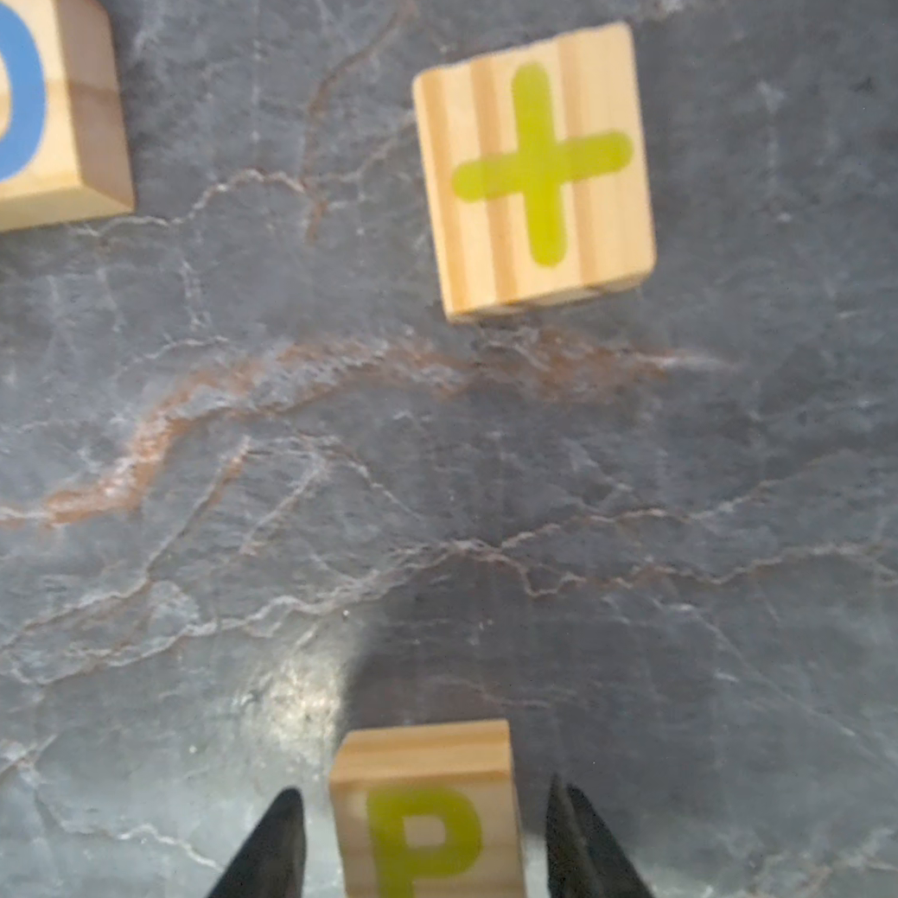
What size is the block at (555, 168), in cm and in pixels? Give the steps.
Physical size: about 2.9 cm
Opposite edges: (426, 186), (644, 156)
Apparent size = sqrt((644 - 426)^2 + (186 - 156)^2) = 220 px
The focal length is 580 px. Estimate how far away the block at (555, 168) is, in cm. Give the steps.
Depth = focal length * physical size / apparent size = 580 * 2.9 / 220 = 7.6 cm
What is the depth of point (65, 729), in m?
0.11
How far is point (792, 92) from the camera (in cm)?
8.5
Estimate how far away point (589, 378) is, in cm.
9.4
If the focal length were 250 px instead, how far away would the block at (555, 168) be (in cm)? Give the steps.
Depth = focal length * physical size / apparent size = 250 * 2.9 / 220 = 3.3 cm
